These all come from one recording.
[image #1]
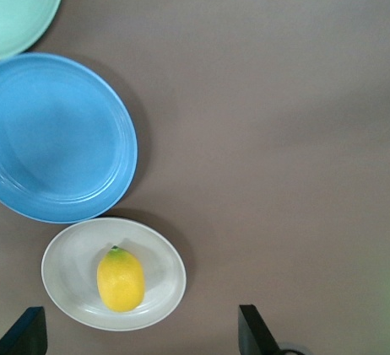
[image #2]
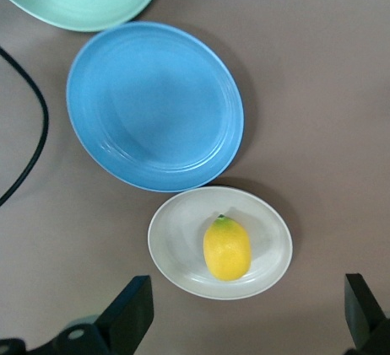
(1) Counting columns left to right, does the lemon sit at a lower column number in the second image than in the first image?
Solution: no
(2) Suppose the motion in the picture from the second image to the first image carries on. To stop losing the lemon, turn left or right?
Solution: left
